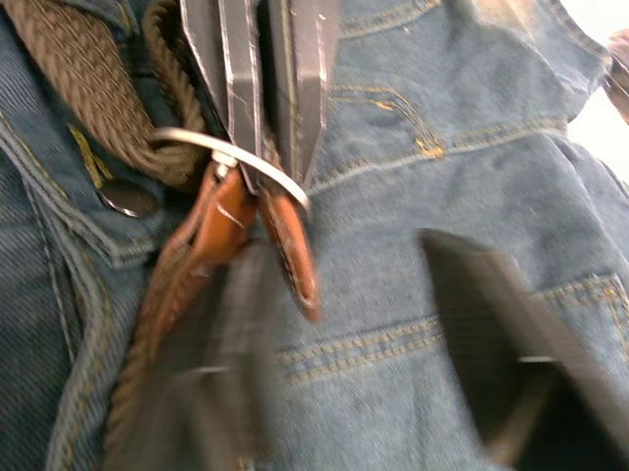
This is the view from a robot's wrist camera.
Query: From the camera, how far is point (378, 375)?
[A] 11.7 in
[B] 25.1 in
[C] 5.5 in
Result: [C] 5.5 in
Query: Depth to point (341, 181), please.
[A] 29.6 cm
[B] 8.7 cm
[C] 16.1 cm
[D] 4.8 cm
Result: [C] 16.1 cm
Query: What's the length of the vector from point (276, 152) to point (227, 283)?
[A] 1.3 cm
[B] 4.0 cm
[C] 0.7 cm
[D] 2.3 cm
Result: [B] 4.0 cm
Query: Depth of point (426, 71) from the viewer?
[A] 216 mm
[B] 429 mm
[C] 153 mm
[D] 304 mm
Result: [A] 216 mm
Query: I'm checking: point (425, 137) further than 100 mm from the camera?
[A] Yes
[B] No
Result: [A] Yes
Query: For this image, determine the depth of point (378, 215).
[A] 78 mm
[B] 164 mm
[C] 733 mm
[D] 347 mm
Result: [B] 164 mm
